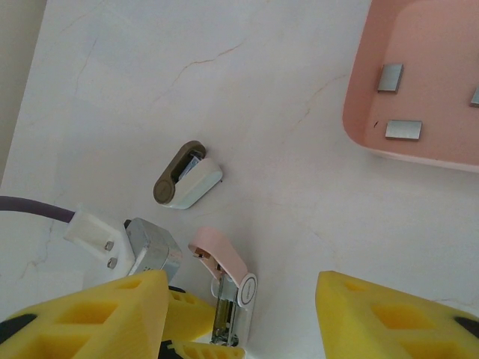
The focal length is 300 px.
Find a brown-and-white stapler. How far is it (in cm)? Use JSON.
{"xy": [186, 179], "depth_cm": 26.0}
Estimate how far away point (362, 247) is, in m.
0.20
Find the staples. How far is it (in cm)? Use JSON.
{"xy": [403, 129], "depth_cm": 19.4}
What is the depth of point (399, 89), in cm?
20.5
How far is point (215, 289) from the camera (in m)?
0.23
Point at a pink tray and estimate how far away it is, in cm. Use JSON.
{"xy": [358, 119], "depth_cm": 19.7}
